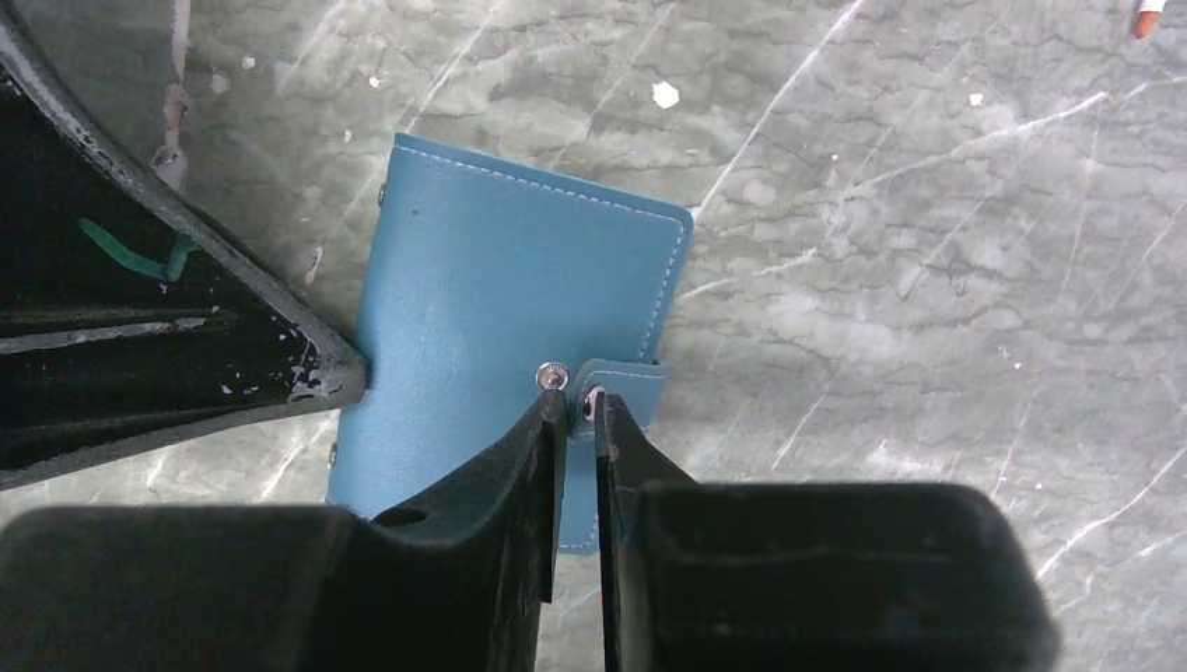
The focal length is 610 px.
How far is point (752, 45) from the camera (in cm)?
16.6
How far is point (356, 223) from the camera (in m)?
0.161
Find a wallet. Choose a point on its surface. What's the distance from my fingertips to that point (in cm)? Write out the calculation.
Where the fingertips would meet: pixel (581, 409), depth ~ 14.9 cm
Wallet: pixel (525, 265), depth ~ 15.6 cm
Forward = object depth - fingertip depth = 15.6 - 14.9 = 0.7 cm
Right of the fingertips ~ -1.4 cm
Down from the fingertips ~ -3.6 cm
Distance = sqrt(forward**2 + right**2 + down**2) = sqrt(0.7**2 + (-1.4)**2 + (-3.6)**2) = 3.9 cm
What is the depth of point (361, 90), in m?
0.152
